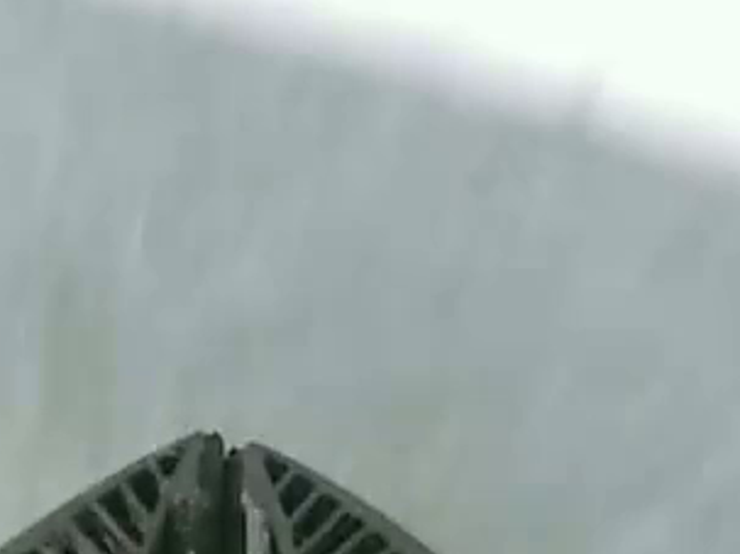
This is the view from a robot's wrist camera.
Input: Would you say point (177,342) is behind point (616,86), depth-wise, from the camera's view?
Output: no
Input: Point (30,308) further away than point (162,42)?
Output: no
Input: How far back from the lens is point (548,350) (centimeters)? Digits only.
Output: 38.4
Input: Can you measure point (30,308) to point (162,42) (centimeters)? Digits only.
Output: 16.4
